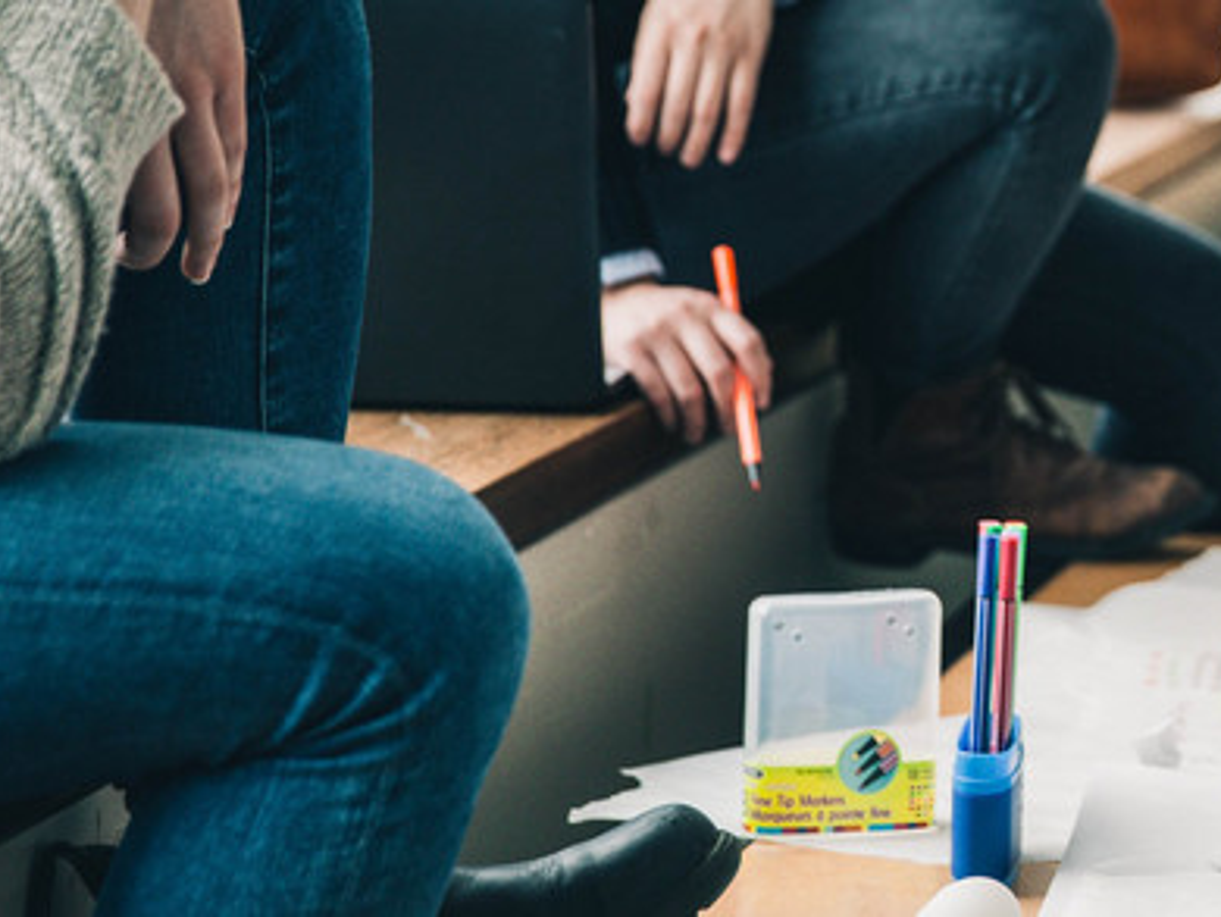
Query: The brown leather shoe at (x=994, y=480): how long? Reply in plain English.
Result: I'd say 0.3 m.
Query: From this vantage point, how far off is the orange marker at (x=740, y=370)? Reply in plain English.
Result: Approximately 2.1 m.
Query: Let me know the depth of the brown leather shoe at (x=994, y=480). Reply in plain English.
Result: About 2.4 m.
